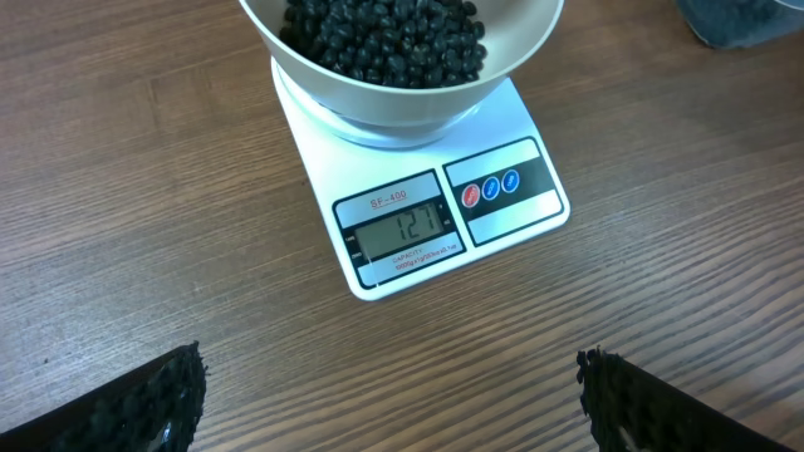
How far are the tips of the gripper jaws from the scale at (x=402, y=170), in inches? Answer in a sentence. The distance separating the scale at (x=402, y=170) from the fingertips is 6.7 inches.
